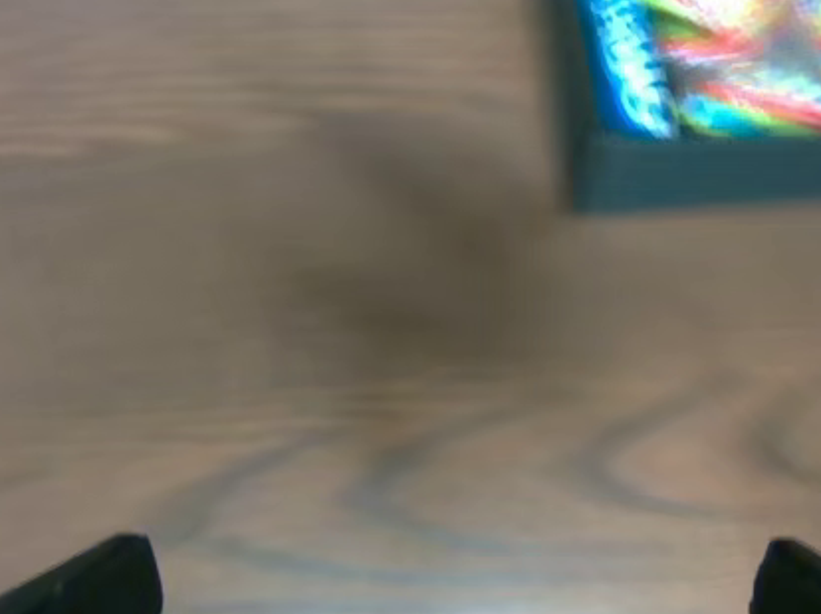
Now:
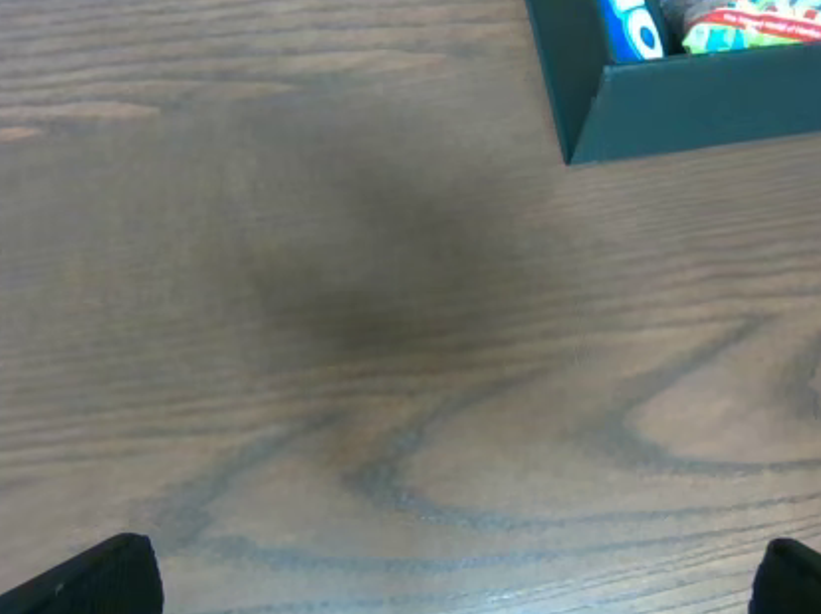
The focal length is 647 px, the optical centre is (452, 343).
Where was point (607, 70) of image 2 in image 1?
[605, 145]
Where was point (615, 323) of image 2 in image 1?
[601, 368]
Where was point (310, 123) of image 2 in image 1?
[333, 159]
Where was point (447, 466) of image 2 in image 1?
[434, 488]
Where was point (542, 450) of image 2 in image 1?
[523, 481]
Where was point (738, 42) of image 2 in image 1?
[732, 120]
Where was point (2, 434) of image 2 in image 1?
[24, 425]
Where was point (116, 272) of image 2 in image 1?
[142, 283]
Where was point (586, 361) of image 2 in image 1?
[570, 401]
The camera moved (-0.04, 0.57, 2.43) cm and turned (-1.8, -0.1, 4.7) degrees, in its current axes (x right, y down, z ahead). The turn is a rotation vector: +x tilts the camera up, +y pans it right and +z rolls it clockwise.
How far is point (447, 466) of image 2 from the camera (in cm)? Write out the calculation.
Same point in image 1: (434, 488)
Lens distortion: small
Corrected for the turn = (434, 488) rotated by (1.8, 0.1, -4.7) degrees = (446, 468)
Shift in y = 468 − 466 = 2 px, too small to triangulate
Estimated depth ≈ 29.7 cm
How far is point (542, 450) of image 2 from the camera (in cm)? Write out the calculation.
Same point in image 1: (523, 481)
Lens distortion: small
Corrected for the turn = (523, 481) rotated by (1.8, 0.1, -4.7) degrees = (534, 454)
Shift in x = 534 − 542 = -8 px, too small to triangulate
Estimated depth ≈ 30.1 cm
